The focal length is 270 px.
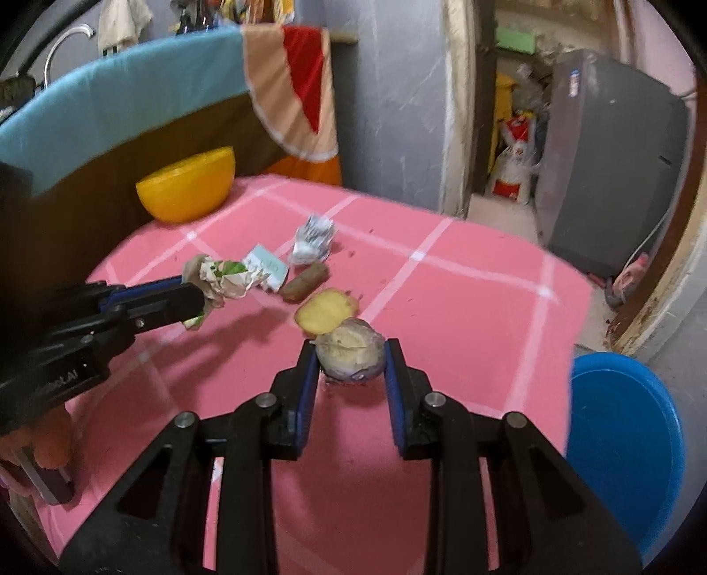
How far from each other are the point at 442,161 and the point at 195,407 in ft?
2.067

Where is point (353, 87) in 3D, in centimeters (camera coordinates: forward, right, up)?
(52.7, 1.1, 45.9)

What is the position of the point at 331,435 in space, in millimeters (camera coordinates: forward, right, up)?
(115, -8, -74)

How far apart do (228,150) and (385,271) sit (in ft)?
0.843

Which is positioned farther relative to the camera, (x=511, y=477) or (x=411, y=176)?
(x=411, y=176)

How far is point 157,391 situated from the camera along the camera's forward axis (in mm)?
130

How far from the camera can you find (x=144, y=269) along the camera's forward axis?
8.67 inches

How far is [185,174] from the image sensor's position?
23.1 cm

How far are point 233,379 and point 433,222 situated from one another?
21.2 cm

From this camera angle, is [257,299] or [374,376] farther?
[257,299]

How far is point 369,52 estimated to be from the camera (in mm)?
447

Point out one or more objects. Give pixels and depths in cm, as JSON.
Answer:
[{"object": "lumpy vegetable scrap", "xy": [351, 350], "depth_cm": 10.4}]

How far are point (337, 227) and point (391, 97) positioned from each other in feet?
1.486

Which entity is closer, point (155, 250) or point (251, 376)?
point (251, 376)

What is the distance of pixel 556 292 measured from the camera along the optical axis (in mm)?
153

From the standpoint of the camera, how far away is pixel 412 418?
7.1 cm

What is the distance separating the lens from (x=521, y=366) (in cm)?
11.8

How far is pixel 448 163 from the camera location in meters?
0.553
